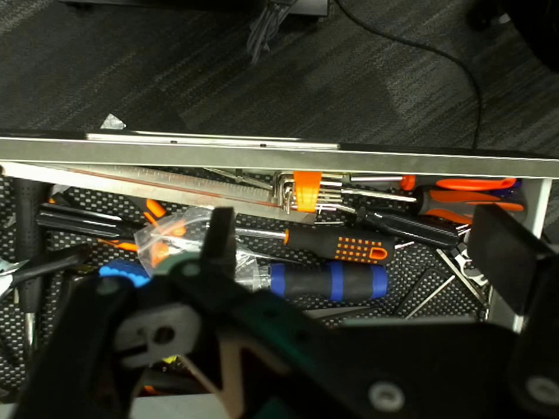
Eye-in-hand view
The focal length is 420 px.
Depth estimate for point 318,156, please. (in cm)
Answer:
The picture puts point 318,156 at a depth of 34.7cm.
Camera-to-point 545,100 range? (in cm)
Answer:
The distance from the camera to point 545,100 is 123.0cm.
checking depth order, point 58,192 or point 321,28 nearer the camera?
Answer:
Comparing how far point 58,192 and point 321,28 are from the camera, the nearer is point 58,192.
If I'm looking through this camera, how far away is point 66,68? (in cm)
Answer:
The camera is separated from point 66,68 by 111.4cm.
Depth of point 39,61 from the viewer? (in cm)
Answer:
In camera coordinates, point 39,61 has a depth of 110.5cm.
